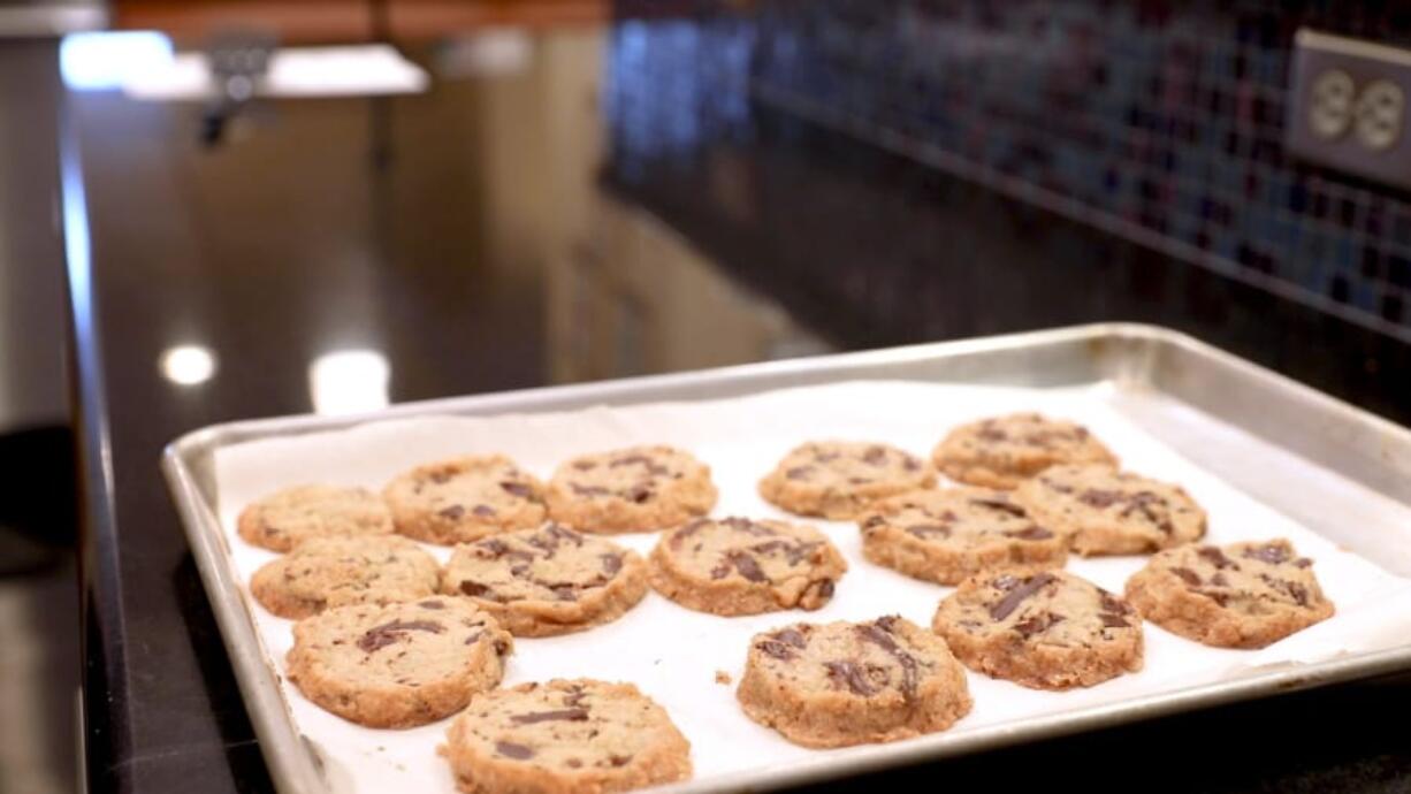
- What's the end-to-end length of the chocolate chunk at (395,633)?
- Around 27 mm, longest side.
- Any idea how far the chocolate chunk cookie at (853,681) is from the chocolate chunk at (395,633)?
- I'd say 145 mm.
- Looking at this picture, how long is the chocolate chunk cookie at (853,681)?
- It measures roughly 67 mm.
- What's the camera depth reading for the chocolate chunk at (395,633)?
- Roughly 822 mm from the viewpoint.
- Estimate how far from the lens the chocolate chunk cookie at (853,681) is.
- 786 mm, roughly.
